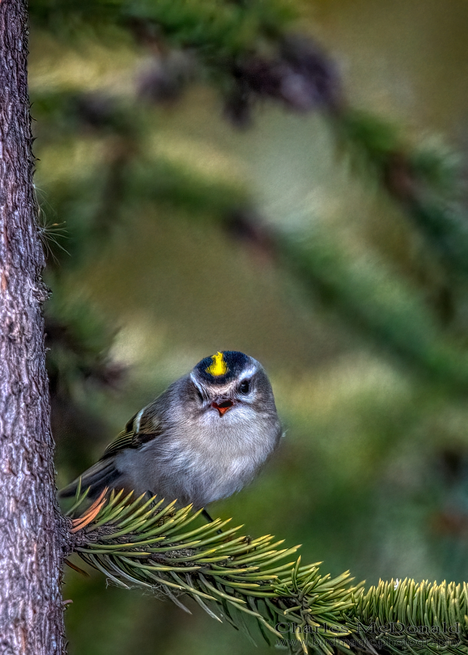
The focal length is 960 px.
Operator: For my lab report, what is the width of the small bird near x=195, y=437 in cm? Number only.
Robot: 4.3
